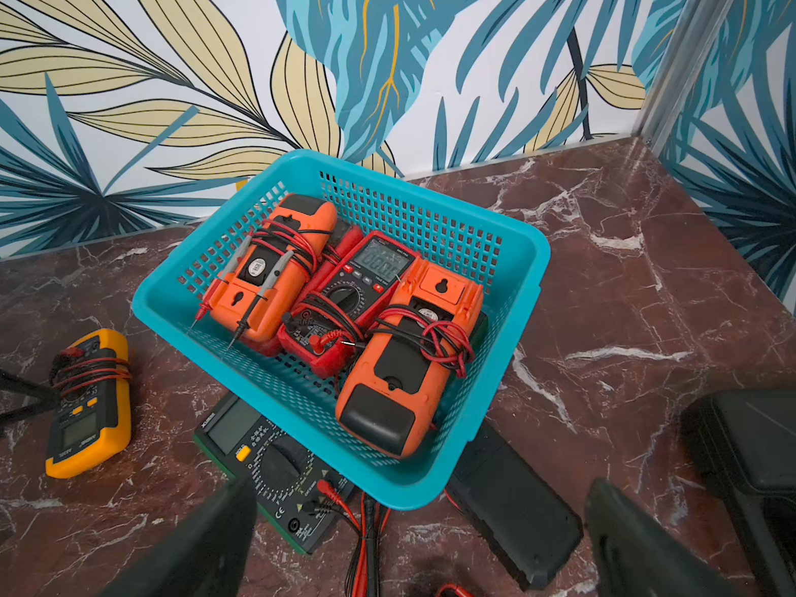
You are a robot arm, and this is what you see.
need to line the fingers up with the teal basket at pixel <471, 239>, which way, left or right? Right.
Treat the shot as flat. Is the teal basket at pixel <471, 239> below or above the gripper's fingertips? Above.
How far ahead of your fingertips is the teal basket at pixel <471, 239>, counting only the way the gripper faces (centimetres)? 31.2 cm.
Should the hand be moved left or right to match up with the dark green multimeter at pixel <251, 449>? Left.
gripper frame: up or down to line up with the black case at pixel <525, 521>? Down.
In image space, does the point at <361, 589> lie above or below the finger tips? Below.
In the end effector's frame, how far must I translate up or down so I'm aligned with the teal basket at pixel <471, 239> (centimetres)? Down: 2.8 cm.
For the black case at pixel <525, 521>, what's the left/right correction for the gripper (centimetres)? Right: 8.4 cm.
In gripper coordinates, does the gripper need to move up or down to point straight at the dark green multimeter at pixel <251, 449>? Down.
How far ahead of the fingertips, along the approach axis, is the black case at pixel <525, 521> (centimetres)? 10.2 cm.
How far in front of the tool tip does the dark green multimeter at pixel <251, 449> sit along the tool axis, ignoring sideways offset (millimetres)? 173 mm.
